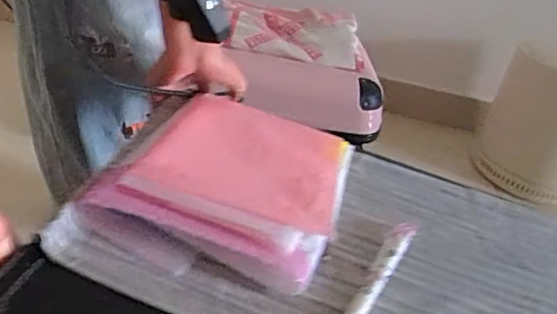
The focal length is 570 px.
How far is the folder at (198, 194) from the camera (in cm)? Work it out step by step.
Endpoints: (128, 142), (333, 234)
Real span: about 19.4 cm
Apparent span = sqrt((333 - 128)^2 + (234 - 142)^2) = 225 px
Distance = focal length * real span / apparent span = 570 * 19.4 / 225 = 49.1 cm
